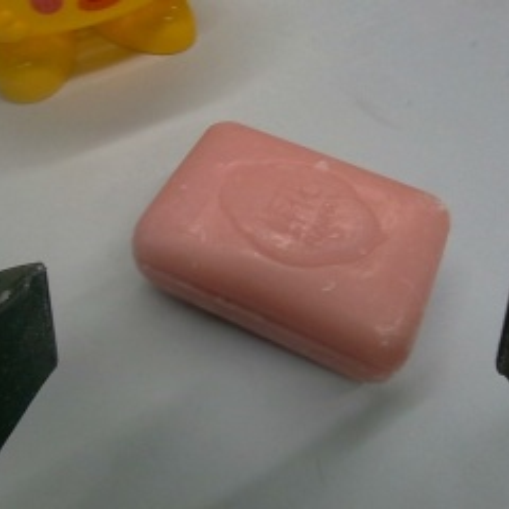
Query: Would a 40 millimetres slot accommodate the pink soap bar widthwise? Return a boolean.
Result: false
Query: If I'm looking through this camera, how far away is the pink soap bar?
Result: Depth: 116 millimetres.
